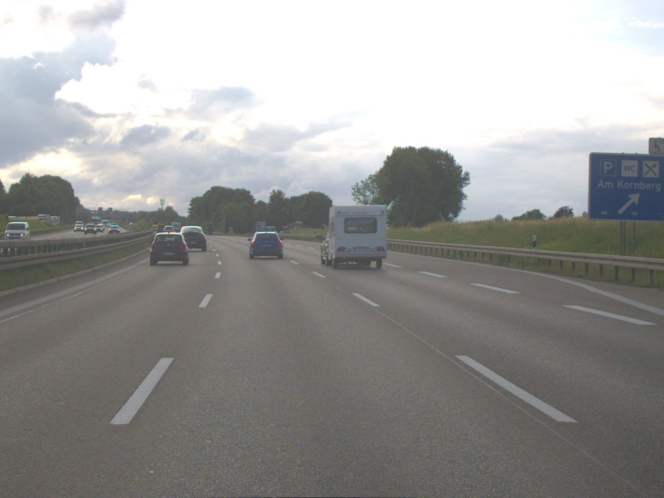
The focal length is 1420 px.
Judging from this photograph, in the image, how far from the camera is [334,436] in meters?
10.5

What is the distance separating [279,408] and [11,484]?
402 centimetres

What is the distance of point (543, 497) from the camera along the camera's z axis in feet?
26.9

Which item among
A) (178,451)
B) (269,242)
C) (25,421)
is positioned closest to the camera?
(178,451)

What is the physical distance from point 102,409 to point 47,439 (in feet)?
5.73

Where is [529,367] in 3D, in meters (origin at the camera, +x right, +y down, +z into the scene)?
(2.21, 1.32, 15.97)

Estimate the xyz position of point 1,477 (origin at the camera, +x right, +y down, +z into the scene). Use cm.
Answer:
(-206, 142, 885)

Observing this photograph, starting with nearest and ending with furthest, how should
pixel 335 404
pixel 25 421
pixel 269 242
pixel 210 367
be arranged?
pixel 25 421 → pixel 335 404 → pixel 210 367 → pixel 269 242

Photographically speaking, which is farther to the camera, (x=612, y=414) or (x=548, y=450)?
(x=612, y=414)

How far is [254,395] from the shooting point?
13.3 m

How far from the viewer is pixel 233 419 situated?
11.6 metres

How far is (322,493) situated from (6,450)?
2.77 m

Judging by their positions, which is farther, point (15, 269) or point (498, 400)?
point (15, 269)

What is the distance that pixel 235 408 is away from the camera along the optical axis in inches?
483

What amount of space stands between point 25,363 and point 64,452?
6716mm

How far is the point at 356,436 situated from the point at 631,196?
4404 cm

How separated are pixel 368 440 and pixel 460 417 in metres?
1.47

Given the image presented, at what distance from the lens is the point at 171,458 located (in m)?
9.53

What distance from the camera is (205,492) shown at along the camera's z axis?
833 centimetres

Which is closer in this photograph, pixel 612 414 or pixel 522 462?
pixel 522 462

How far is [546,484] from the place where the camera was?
8684 millimetres

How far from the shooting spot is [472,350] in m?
18.0

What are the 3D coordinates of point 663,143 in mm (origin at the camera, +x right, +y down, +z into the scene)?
(12351, -3894, 53194)
